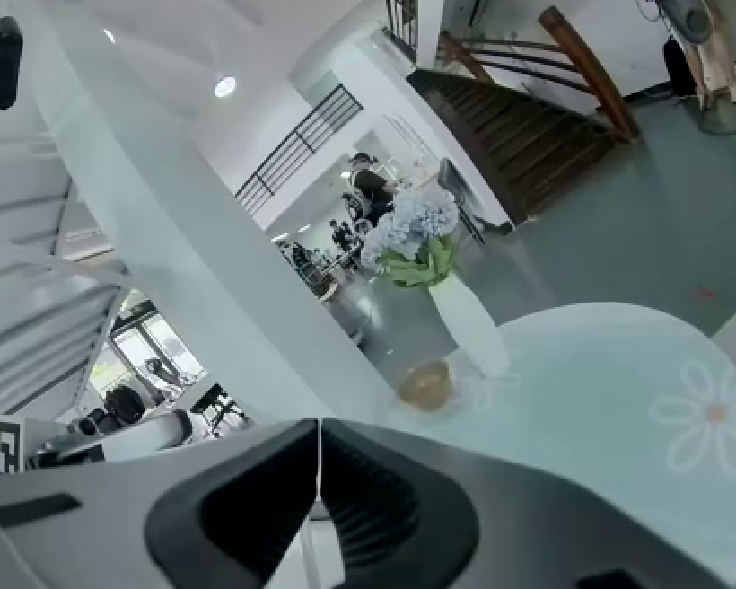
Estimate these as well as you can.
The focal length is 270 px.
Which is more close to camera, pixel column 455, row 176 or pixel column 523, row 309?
pixel column 523, row 309

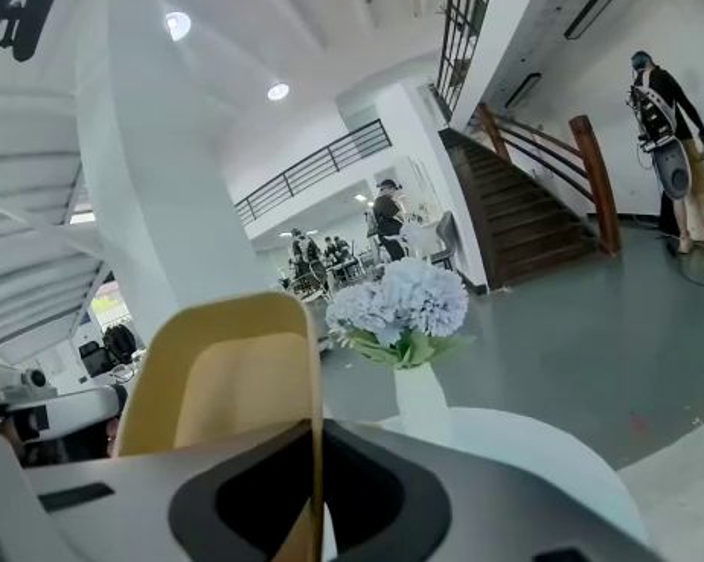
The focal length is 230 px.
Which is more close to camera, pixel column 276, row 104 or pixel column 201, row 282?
pixel column 201, row 282

